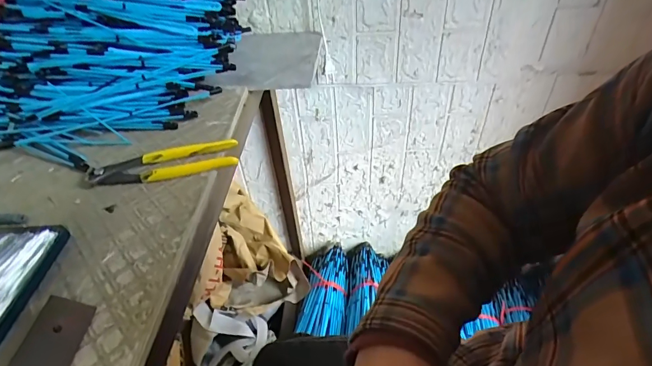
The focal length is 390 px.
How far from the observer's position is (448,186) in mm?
338

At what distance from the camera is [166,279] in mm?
340

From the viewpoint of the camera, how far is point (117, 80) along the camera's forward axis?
0.519m

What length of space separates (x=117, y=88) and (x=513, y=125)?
71.4 cm

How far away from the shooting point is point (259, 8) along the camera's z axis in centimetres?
67.5

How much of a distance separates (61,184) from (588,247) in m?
0.500

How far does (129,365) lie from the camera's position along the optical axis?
28.8cm

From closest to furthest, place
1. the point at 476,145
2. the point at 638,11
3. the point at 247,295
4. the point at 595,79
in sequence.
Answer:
the point at 638,11 → the point at 595,79 → the point at 476,145 → the point at 247,295

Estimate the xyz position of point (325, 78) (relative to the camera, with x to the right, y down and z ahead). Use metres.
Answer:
(-0.001, -0.198, 0.738)

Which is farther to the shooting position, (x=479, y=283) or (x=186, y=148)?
(x=186, y=148)

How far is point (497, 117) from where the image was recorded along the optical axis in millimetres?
788

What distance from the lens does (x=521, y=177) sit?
28.7 cm

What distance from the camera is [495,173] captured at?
1.031 feet

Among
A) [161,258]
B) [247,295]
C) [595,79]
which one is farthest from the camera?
[247,295]

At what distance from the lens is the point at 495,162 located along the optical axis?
321mm

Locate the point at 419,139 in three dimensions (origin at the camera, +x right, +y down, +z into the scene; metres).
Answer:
(0.201, -0.095, 0.842)

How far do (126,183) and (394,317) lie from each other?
334mm

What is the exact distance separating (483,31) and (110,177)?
2.013 ft

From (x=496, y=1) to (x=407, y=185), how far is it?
1.440 feet

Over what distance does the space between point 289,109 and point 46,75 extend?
0.424m

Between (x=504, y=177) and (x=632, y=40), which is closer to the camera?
(x=504, y=177)

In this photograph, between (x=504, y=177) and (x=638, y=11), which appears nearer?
(x=504, y=177)

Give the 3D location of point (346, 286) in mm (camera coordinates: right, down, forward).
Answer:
(53, 268, 1008)
